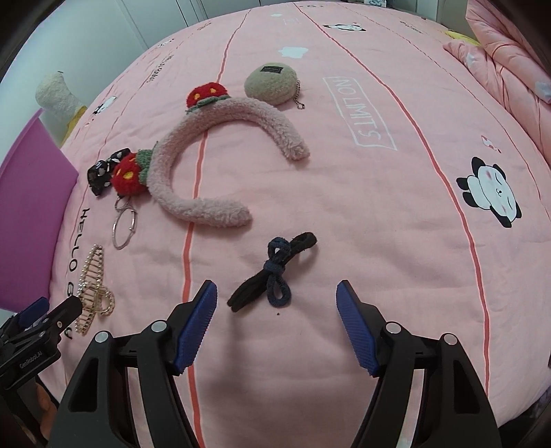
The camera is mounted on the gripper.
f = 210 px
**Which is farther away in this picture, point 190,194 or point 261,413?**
point 190,194

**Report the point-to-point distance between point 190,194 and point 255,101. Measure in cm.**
12 centimeters

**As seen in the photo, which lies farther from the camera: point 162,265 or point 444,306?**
point 162,265

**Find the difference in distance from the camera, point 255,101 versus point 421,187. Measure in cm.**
3 centimeters

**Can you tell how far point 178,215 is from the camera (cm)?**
17 centimeters

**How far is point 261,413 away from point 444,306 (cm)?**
16 centimeters

